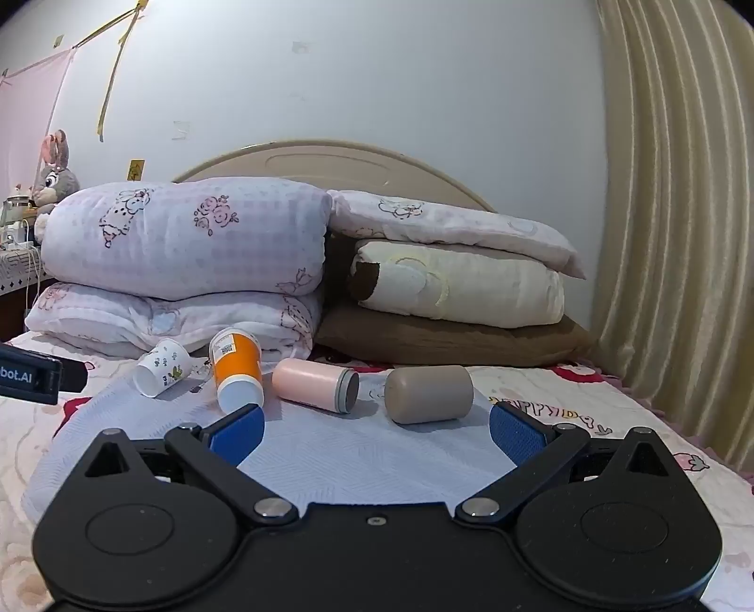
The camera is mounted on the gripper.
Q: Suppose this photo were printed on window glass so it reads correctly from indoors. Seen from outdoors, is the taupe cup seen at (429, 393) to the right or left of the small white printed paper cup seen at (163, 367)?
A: left
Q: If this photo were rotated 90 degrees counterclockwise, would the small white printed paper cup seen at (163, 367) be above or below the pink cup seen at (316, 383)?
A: below
